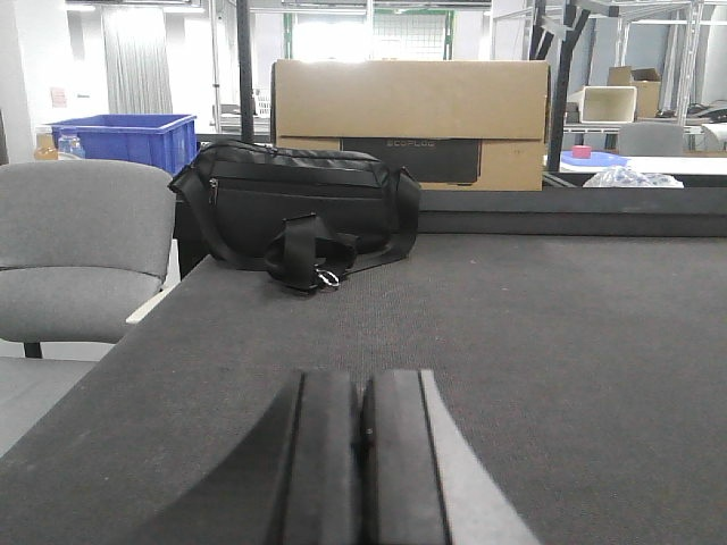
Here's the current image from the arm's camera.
[request] Which sits closer to the camera, the belt @ (300,252) or the grey chair @ (80,243), in this frame? Tell me briefly.
[reply] The belt is in front.
[request] how far pixel (223,186) from the blue bin @ (109,139)
Tell me briefly.
[reply] ~33.4 in
[request] If you measured from the camera, would the blue bin @ (109,139) or pixel (511,494) be closer? Tell me briefly.
[reply] Pixel (511,494), it seems.
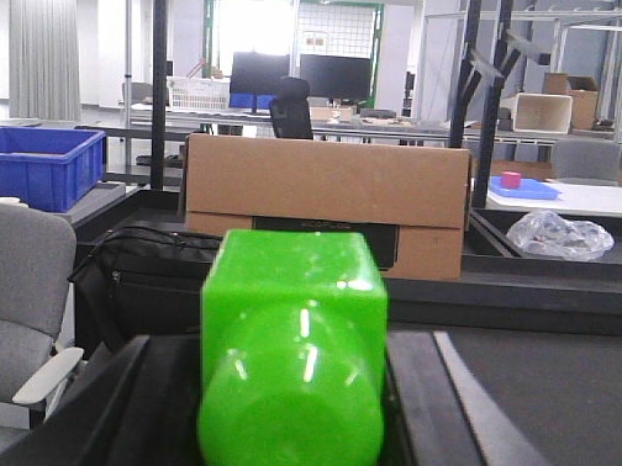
[request] Which sits closer to the camera, pixel (377,390) or pixel (3,397), in this frame? Tell me briefly.
[reply] Pixel (377,390) is in front.
[request] how far the blue bin @ (20,165) from the glossy green block @ (291,377)
Tell me briefly.
[reply] ~62.4 in
[request] If you measured from the camera, would the glossy green block @ (291,377) or the blue bin @ (20,165) be closer? Tell me briefly.
[reply] The glossy green block, it seems.
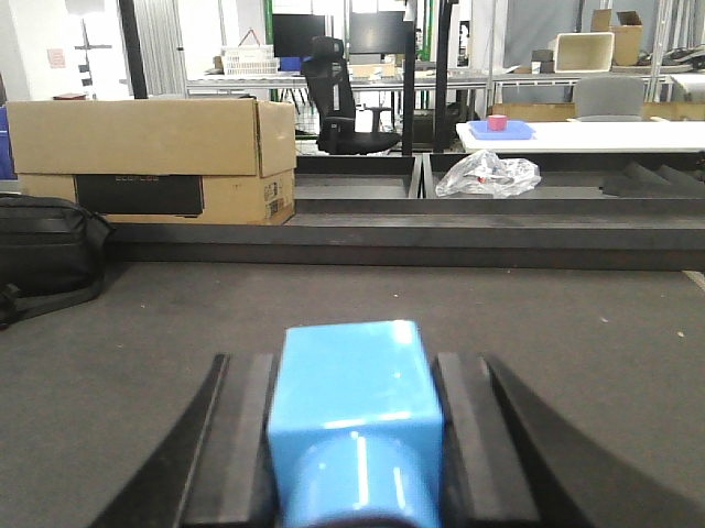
[request] Which sits closer to the camera, pixel (693,232) or the belt @ (573,331), in this frame? Tell me briefly.
[reply] The belt @ (573,331) is in front.
[request] how far the belt @ (573,331) from the pink block @ (498,123)
Tell me briefly.
[reply] ~61.9 in
[request] If you measured from the camera, would the light blue block @ (353,408) or the pink block @ (498,123) be closer? Tell me briefly.
[reply] The light blue block, it seems.
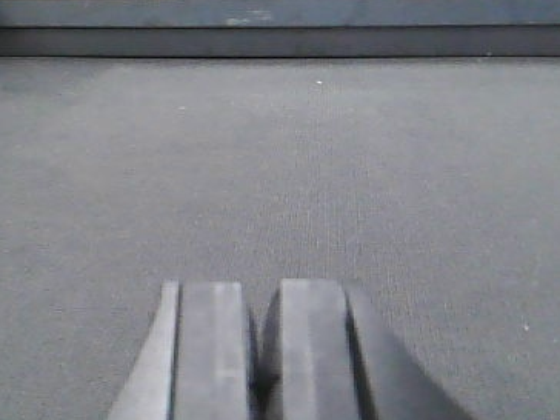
[request] Which sits closer to the camera, pixel (477,314) or the belt @ (274,157), in this frame? Tell me briefly.
[reply] Pixel (477,314) is in front.
[request] how far pixel (59,100) from the belt @ (274,157)
Tell me briefly.
[reply] ~11.5 in
[request] If you measured from the camera, would pixel (317,142) or pixel (340,42) be closer? Tell me briefly.
[reply] Pixel (317,142), it seems.
